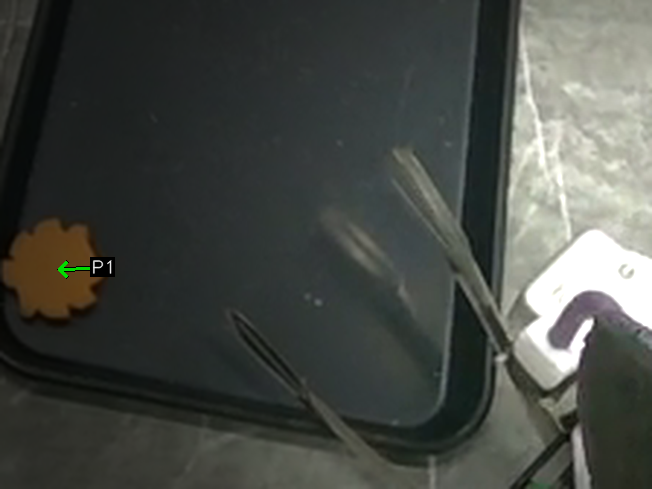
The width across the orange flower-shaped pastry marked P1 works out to 41 mm.
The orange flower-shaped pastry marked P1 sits 500 mm from the camera.
